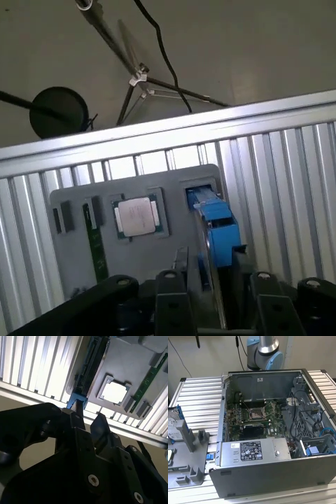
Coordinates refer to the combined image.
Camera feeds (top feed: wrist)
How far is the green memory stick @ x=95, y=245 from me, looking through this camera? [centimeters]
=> 32.0 cm
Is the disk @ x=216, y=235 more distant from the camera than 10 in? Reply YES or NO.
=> NO
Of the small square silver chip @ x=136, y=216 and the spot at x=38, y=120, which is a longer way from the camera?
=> the spot at x=38, y=120
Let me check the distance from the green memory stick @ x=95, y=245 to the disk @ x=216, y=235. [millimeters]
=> 188 mm
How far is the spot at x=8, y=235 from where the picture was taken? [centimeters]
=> 35.1 cm
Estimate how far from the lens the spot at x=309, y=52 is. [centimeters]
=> 110.2 cm
